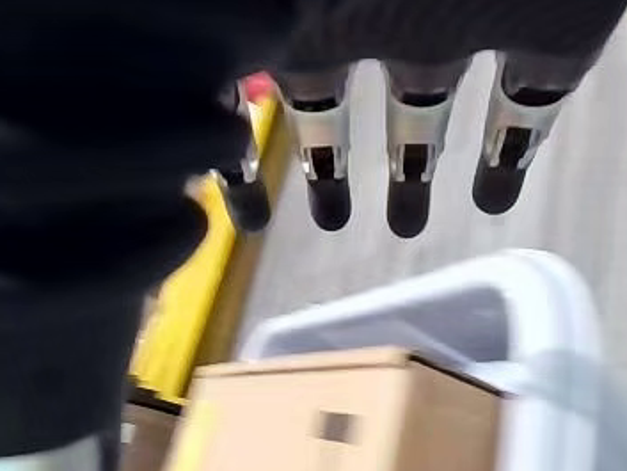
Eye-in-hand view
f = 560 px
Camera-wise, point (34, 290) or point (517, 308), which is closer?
point (34, 290)

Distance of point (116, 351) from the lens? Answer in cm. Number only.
7.8

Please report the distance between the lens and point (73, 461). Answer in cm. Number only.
8.3

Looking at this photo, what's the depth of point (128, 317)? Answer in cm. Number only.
7.4

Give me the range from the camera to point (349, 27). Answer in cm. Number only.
7.6

